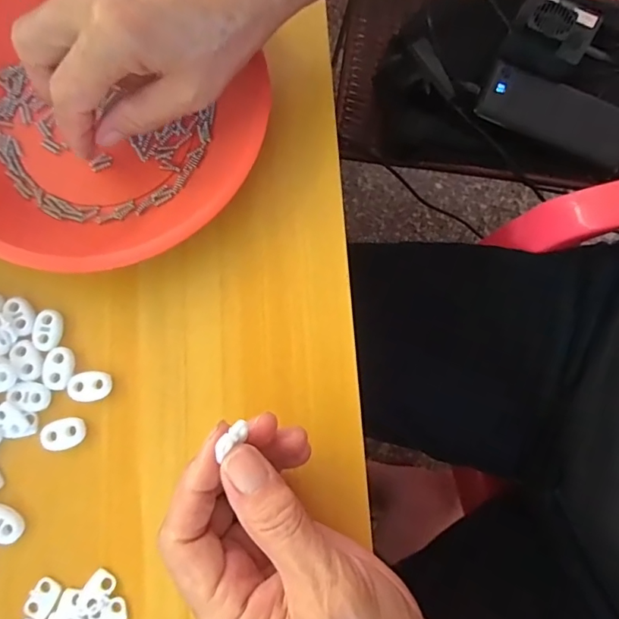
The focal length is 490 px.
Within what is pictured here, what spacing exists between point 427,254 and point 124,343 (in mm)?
263

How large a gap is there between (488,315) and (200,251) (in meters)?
0.252

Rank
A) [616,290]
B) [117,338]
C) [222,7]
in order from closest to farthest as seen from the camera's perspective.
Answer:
[222,7]
[117,338]
[616,290]

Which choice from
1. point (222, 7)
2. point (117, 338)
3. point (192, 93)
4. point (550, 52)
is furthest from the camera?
point (550, 52)

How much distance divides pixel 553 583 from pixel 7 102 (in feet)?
1.718

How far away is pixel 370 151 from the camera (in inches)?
20.17

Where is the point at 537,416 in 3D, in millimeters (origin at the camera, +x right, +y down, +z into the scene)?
(175, 82, 396)

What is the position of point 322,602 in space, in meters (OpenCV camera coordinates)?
(0.004, 0.106, 0.184)

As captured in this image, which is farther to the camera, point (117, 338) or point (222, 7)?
point (117, 338)

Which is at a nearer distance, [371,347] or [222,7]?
[222,7]

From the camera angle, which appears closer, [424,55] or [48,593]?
[48,593]

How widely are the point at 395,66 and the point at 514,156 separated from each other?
6.08 inches

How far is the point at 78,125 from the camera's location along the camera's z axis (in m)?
0.238

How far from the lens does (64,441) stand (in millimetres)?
251

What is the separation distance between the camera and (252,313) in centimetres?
27.5

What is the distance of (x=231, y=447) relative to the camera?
0.198 meters

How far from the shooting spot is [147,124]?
0.247 metres

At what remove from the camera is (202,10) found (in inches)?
8.26

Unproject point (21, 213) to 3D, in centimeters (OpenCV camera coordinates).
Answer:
(-16.5, -5.5, 27.1)

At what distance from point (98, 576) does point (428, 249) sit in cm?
32.7

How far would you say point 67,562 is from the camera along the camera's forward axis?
0.246 metres

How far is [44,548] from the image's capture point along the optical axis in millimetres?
245

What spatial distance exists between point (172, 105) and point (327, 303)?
0.133 metres
